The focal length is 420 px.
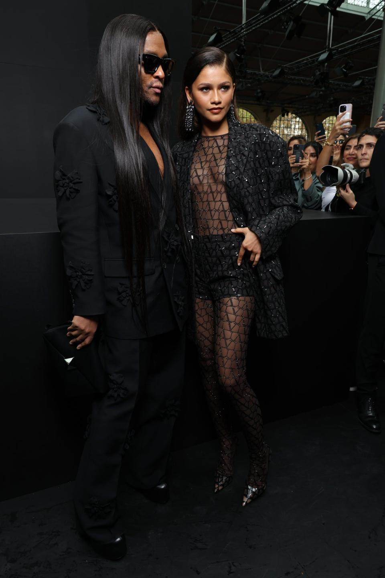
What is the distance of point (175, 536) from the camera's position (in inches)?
61.2

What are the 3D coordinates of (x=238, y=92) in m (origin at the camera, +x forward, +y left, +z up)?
(15.59, -1.69, 7.29)

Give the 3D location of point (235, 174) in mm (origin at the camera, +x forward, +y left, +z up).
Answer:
(1462, -148, 397)

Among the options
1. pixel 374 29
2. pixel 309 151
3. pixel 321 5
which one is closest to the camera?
pixel 309 151

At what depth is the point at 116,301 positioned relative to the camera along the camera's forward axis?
1305 millimetres

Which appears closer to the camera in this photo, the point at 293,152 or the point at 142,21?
the point at 142,21

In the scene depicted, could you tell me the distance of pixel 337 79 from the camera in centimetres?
1509

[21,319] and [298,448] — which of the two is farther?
[298,448]

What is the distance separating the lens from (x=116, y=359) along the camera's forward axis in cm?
136

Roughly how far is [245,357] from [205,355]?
171mm

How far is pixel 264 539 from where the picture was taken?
154 centimetres

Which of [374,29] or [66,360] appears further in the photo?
[374,29]

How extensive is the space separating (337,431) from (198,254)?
1316 millimetres

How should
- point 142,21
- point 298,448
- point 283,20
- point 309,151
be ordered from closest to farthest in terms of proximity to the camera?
point 142,21, point 298,448, point 309,151, point 283,20

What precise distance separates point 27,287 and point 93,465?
26.2 inches

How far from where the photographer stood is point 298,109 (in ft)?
61.0

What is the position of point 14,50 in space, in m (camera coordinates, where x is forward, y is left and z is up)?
(2.72, 1.15, 1.54)

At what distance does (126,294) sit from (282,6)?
8659 mm

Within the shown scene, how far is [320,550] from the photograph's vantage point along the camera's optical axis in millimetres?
1487

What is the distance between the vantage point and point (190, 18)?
2.66 m

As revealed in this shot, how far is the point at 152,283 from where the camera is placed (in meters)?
1.34

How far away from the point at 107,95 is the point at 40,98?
201cm

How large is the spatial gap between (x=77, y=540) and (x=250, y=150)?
154 centimetres
